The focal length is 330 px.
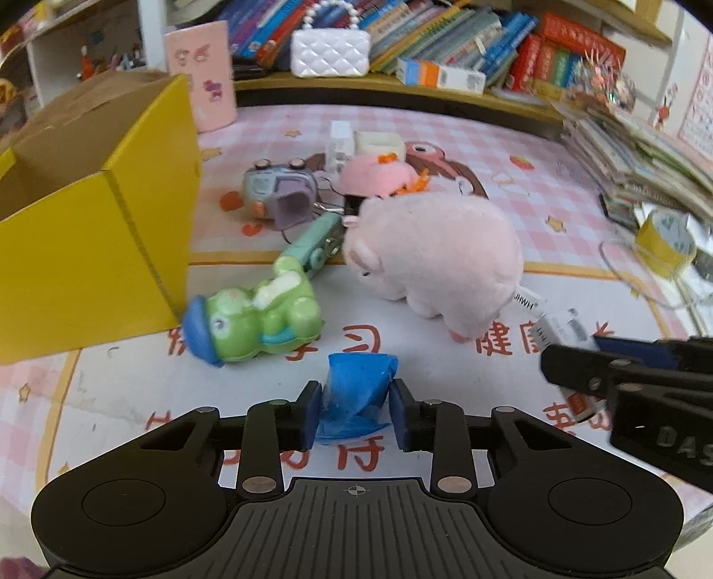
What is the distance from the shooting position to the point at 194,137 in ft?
0.883

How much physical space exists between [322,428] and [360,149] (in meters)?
0.270

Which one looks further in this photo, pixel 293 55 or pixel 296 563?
pixel 293 55

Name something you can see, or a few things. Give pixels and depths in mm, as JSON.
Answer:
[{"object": "blue packet", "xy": [356, 397], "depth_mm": 139}, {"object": "play mat", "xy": [445, 370], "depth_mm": 192}]

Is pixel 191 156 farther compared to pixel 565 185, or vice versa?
pixel 565 185

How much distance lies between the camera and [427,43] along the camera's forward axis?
1.424 feet

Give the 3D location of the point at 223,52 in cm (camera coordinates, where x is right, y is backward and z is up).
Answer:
(-17.9, -31.8, 33.7)

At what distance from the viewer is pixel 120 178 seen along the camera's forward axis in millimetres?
115

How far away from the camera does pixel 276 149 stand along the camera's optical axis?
35.1 cm

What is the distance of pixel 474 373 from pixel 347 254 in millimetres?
106

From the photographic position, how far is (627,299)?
24.3 centimetres

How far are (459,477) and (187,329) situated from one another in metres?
0.152

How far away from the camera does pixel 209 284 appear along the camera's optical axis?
0.221 meters

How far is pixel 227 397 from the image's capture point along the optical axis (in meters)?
0.172

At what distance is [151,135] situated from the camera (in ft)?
0.506

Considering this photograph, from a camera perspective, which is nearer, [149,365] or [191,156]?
[149,365]

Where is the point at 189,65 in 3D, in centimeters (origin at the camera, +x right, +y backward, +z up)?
(-21.9, -30.4, 31.3)

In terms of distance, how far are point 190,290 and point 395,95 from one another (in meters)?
0.481
